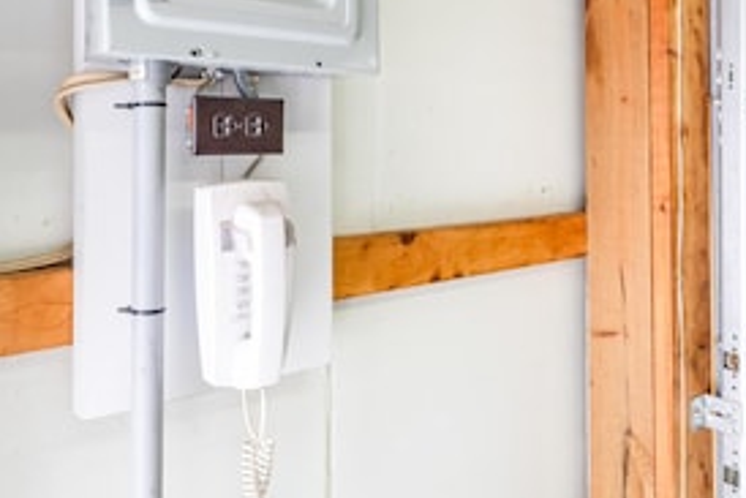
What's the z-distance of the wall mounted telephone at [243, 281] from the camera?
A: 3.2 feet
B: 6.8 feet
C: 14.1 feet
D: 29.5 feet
A
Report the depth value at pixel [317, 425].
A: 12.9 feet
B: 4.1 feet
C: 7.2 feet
B
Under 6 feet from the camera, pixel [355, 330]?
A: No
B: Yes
B
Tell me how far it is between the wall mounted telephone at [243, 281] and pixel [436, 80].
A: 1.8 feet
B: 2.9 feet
A
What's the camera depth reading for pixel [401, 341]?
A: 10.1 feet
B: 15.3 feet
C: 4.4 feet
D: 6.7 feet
C
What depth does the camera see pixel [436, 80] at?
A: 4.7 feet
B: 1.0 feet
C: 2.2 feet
A
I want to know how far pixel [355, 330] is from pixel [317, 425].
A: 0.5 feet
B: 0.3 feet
A
